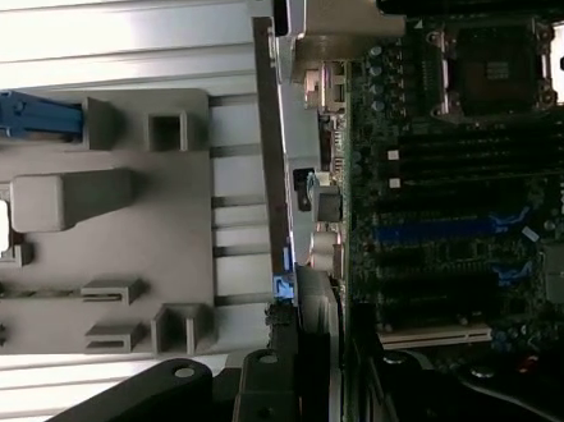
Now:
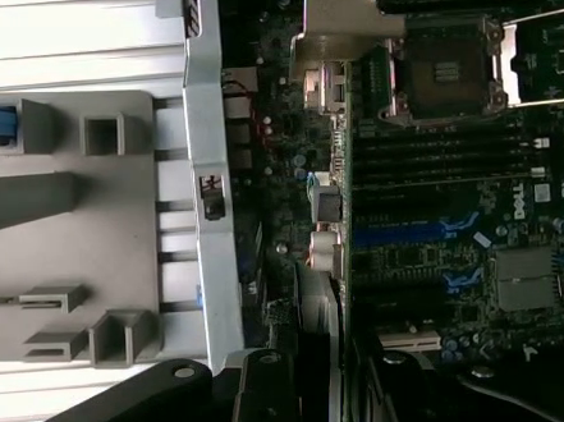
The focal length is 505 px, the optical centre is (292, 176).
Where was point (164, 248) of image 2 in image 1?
[218, 243]
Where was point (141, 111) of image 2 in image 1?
[199, 109]
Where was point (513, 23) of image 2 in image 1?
[563, 23]
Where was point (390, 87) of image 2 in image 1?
[442, 86]
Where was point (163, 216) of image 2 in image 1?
[217, 211]
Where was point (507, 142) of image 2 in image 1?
[555, 139]
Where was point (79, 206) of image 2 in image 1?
[137, 201]
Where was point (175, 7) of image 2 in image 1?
[266, 6]
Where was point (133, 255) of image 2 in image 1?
[189, 249]
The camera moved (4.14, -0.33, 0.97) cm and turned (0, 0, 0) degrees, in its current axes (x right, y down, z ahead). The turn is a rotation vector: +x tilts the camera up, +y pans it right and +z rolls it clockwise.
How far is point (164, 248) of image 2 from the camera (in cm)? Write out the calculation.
Match in image 1: (218, 243)
Lens distortion: small
Without the rotation = (218, 243) rotated by (0, 0, 0) degrees = (218, 243)
Disparity in x = 218 - 164 = 54 px
Pixels from centre = 218 - 292 = -74 px
Depth = (focal length * move right - pixels from centre * move ahead) / disparity = (505 * 4.14 - (-74) * 0.97) / 54 = (2090.7 - (-71.78)) / 54 = 2162.48 / 54 = 40.0 cm
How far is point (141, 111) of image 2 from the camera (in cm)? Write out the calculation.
Match in image 1: (199, 109)
Lens distortion: small
Without the rotation = (199, 109) rotated by (0, 0, 0) degrees = (199, 109)
Disparity in x = 199 - 141 = 58 px
Pixels from centre = 199 - 292 = -93 px
Depth = (focal length * move right - pixels from centre * move ahead) / disparity = (505 * 4.14 - (-93) * 0.97) / 58 = (2090.7 - (-90.21)) / 58 = 2180.91 / 58 = 37.6 cm
